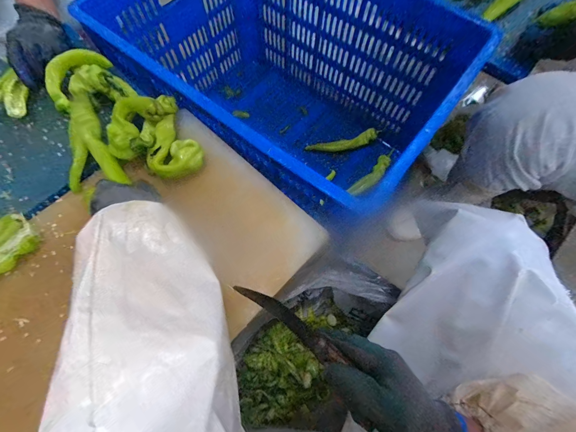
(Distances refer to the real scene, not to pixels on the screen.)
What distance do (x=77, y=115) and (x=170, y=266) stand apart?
33.9 centimetres

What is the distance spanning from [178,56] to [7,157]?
458mm

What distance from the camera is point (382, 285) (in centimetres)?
50.7

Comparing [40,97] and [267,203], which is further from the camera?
[40,97]

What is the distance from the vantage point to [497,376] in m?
0.29

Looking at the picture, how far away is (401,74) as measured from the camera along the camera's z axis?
685mm

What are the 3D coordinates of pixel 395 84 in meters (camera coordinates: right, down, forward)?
(0.283, -0.344, 0.713)

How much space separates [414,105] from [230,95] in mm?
567

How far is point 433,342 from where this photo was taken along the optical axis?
0.34 meters

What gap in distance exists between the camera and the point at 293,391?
1.840ft

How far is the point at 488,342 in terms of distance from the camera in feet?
0.98

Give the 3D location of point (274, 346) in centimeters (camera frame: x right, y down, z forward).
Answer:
(-3.0, 28.4, 59.1)

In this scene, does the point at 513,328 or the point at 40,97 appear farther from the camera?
the point at 40,97

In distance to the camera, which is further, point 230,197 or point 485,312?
point 230,197

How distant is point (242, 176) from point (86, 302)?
0.946ft

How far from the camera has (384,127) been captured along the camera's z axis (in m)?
0.82

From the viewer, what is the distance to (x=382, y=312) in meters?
0.56

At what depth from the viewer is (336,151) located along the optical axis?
0.85 meters

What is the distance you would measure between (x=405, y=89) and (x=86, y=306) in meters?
0.79

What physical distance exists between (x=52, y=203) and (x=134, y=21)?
0.44 meters

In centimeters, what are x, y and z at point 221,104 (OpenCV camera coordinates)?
(-21.9, -36.6, 89.2)

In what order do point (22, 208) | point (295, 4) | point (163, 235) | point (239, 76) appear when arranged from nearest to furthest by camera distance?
point (163, 235)
point (22, 208)
point (295, 4)
point (239, 76)

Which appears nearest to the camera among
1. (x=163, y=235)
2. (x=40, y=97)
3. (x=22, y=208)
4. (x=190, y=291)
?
(x=190, y=291)
